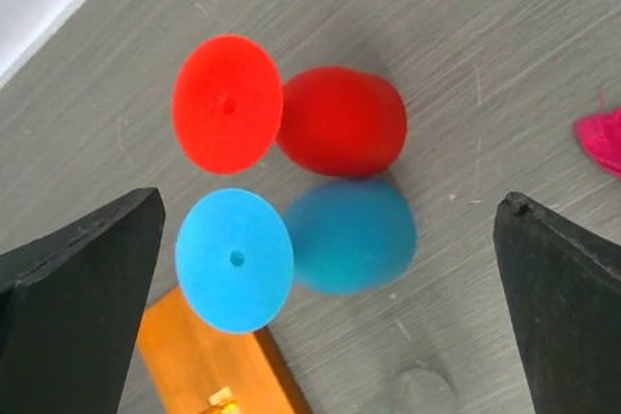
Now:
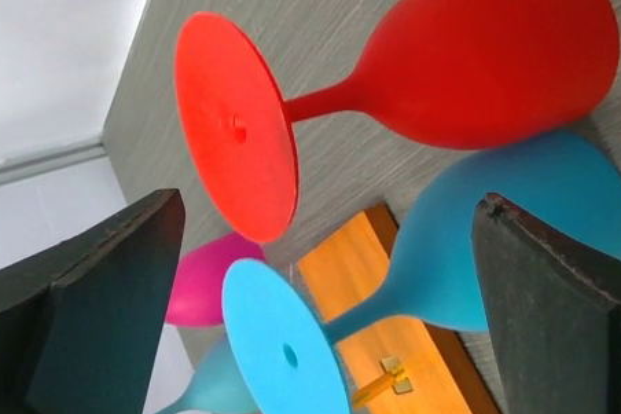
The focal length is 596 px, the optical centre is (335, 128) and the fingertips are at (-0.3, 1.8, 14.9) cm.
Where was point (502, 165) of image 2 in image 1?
[344, 192]
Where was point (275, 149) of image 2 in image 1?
[261, 113]
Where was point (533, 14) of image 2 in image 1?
[370, 94]
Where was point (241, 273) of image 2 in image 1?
[209, 202]
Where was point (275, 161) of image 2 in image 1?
[258, 120]
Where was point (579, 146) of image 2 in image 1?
[383, 186]
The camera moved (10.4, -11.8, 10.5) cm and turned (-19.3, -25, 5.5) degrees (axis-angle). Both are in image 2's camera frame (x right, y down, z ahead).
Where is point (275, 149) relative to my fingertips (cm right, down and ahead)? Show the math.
Same point in image 1: (261, 113)
Lens distortion: small
With the camera's turn undone = (261, 113) rotated by (19.3, 25, -5.5) degrees = (522, -112)
Shift in y = -112 - 149 = -261 px
Pixels from centre = -112 - 128 = -240 px
Depth = (focal length × move down - pixels from centre × move ahead) / shift = (596 × (-11.8) - (-240) × 10.5) / (-261) = (-7032.8 - (-2520)) / (-261) = -4512.8 / (-261) = 17.3 cm
Right of the camera = (x - centre x) × depth / focal length = (275 - 335) × 17.3 / 596 = -1.7 cm
Down from the camera = (y - centre y) × depth / focal length = (149 - 128) × 17.3 / 596 = 0.6 cm
From the fingertips = (right, down, depth) - fingertips = (-1.7, 0.6, 17.3) - (-0.3, 1.8, 14.9) = (-1.4, -1.2, 2.4) cm
Between the fingers? no
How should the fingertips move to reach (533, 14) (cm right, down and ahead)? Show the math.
Same point in image 1: (370, 94)
Lens distortion: small
With the camera's turn undone = (370, 94) rotated by (19.3, 25, -5.5) degrees = (660, -163)
Shift in y = -163 - 14 = -177 px
Pixels from centre = -163 - 128 = -291 px
Depth = (focal length × move down - pixels from centre × move ahead) / shift = (596 × (-11.8) - (-291) × 10.5) / (-177) = (-7032.8 - (-3055.5)) / (-177) = -3977.3 / (-177) = 22.5 cm
Right of the camera = (x - centre x) × depth / focal length = (533 - 335) × 22.5 / 596 = 7.5 cm
Down from the camera = (y - centre y) × depth / focal length = (14 - 128) × 22.5 / 596 = -4.3 cm
From the fingertips = (right, down, depth) - fingertips = (7.5, -4.3, 22.5) - (-0.3, 1.8, 14.9) = (7.8, -6.1, 7.6) cm
Between the fingers? no
